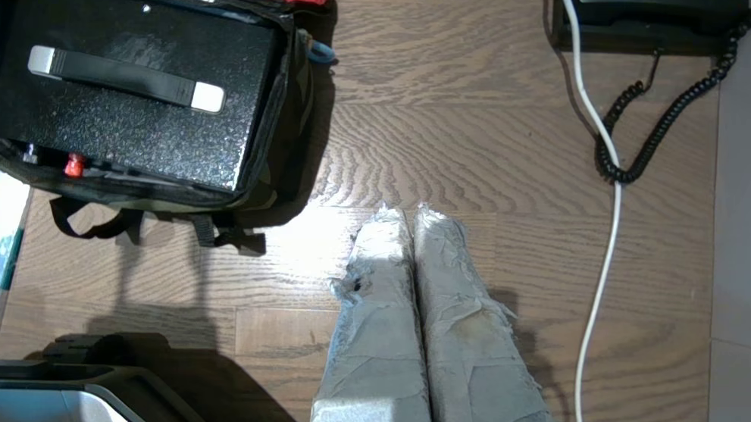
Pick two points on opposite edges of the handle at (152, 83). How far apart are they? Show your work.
Actual size: about 19.8 cm
Opposite edges: (28, 57), (223, 99)
Size in pixels = sqrt((223 - 28)^2 + (99 - 57)^2) = 199 px
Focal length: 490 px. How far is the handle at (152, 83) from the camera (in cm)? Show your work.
Distance = focal length * actual size / size in pixels = 490 * 19.8 / 199 = 48.8 cm
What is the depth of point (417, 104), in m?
0.636
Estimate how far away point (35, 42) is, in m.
0.485
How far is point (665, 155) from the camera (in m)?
0.620
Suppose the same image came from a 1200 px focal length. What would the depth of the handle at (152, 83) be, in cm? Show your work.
Distance = focal length * actual size / size in pixels = 1200 * 19.8 / 199 = 119.4 cm
